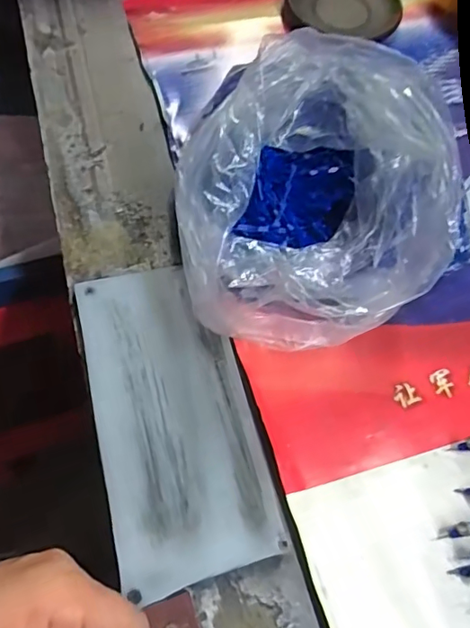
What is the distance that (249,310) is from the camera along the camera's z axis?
11.60 inches

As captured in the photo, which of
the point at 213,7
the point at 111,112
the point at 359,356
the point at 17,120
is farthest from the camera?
the point at 17,120

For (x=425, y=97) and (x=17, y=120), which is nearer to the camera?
(x=425, y=97)

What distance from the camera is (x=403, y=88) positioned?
1.002ft

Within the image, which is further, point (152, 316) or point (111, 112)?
point (111, 112)

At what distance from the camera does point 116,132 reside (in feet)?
1.414

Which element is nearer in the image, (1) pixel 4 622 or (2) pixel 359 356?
(1) pixel 4 622

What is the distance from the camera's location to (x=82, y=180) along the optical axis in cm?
40.4

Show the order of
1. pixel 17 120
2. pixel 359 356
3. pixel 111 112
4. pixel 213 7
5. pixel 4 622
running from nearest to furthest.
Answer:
1. pixel 4 622
2. pixel 359 356
3. pixel 111 112
4. pixel 213 7
5. pixel 17 120

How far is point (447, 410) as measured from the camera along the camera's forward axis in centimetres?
33.3

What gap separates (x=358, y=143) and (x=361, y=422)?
18.1 cm

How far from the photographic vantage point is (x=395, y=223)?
0.330 metres

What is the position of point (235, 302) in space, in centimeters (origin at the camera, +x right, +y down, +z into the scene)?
(0.0, -0.7, 29.7)

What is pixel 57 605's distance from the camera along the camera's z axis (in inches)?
7.92

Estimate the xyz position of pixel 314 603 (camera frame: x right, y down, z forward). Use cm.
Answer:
(4.2, 15.5, 27.5)

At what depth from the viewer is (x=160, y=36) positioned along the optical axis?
19.26 inches

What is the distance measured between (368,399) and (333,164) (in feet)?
0.559

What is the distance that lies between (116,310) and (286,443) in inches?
5.46

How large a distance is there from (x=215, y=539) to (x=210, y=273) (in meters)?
0.148

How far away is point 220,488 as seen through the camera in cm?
29.1

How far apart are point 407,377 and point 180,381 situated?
0.150m

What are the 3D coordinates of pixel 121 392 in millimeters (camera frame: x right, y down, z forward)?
(-70, 49, 316)

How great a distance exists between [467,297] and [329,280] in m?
0.115
